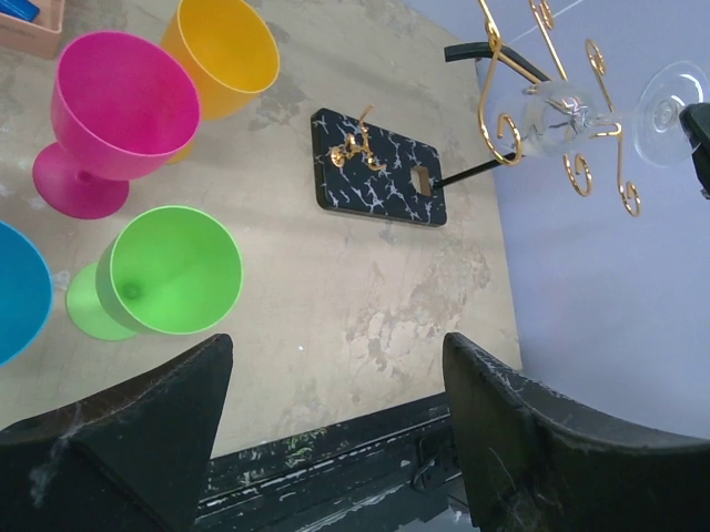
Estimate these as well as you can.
Using screen coordinates where y increases downward, is the dy needed to move a cursor from the blue cup near (26, 277) to the gold curl near (580, 163) positive or negative?
(1) positive (2) negative
Answer: 2
Does the blue cup near (26, 277) appear somewhere other than right of the photo's centre?
(1) yes (2) no
Answer: 1
If the gripper were lined up over the gold curl near (580, 163) but meant to reach the blue cup near (26, 277), which way should it shift in the image, right or left?
(1) left (2) right
Answer: 1
Compared with the gold curl near (580, 163), does the blue cup near (26, 277) have more room between it and the photo's top edge?
(1) yes (2) no
Answer: 1
